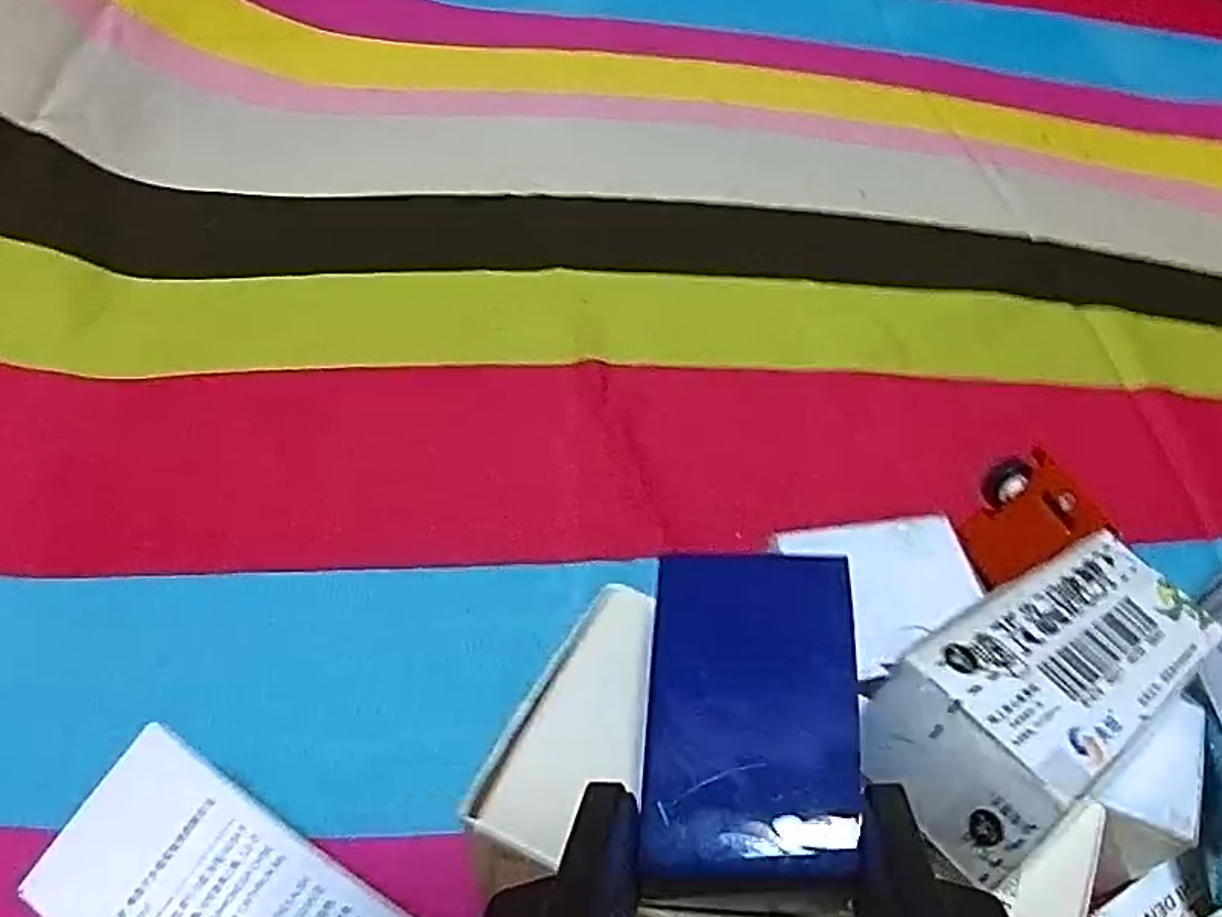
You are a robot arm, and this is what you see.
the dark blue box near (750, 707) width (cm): 2.7
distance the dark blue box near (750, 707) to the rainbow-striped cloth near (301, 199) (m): 0.254
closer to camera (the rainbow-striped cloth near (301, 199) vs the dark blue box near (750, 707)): dark blue box
